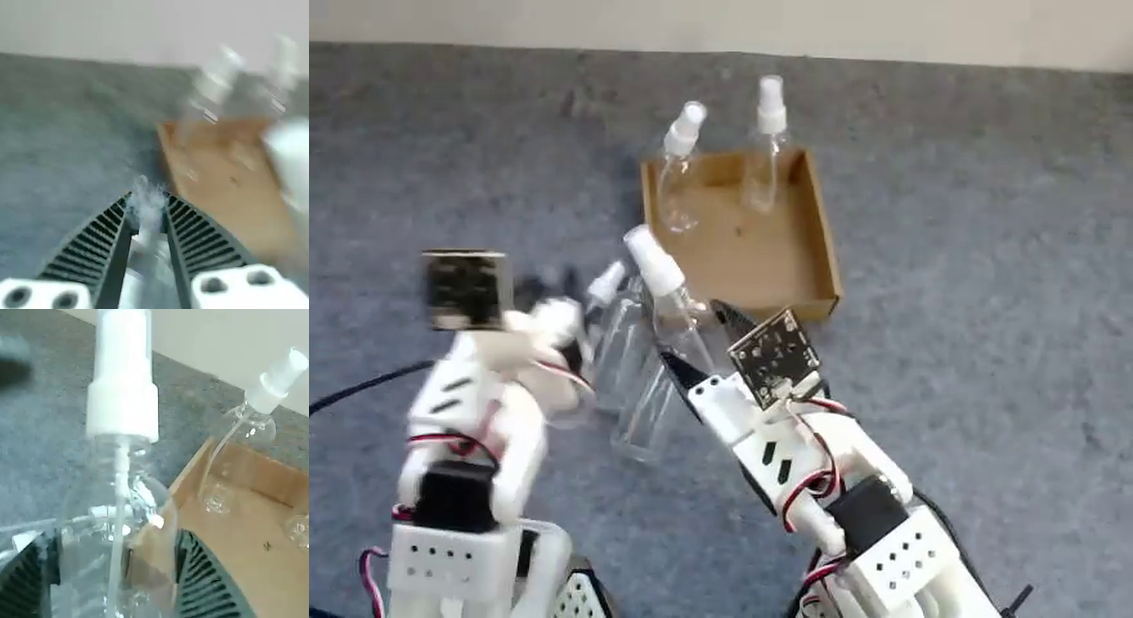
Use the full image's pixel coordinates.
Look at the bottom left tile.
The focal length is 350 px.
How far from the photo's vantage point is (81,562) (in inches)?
4.10

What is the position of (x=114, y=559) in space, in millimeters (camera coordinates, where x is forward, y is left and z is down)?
(103, 12, 29)

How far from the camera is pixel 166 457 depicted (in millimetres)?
352

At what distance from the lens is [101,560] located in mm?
103

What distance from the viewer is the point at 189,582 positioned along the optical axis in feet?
0.312

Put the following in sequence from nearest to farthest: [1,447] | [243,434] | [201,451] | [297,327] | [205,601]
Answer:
[205,601] → [243,434] → [201,451] → [1,447] → [297,327]

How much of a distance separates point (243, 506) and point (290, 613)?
9.5cm

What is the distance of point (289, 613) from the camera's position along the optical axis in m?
0.248

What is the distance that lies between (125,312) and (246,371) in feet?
1.258

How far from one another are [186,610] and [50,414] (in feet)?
1.081

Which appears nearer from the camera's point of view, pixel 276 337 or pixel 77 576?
pixel 77 576

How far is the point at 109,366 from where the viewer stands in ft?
0.343

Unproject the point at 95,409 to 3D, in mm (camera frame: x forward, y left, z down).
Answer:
(104, 18, -16)

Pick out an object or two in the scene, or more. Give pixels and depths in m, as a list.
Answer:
- bottle [105,511]: 0.105 m

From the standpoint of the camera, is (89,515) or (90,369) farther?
(90,369)

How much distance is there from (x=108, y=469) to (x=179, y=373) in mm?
400

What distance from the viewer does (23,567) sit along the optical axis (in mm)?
93

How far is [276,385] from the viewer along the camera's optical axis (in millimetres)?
226
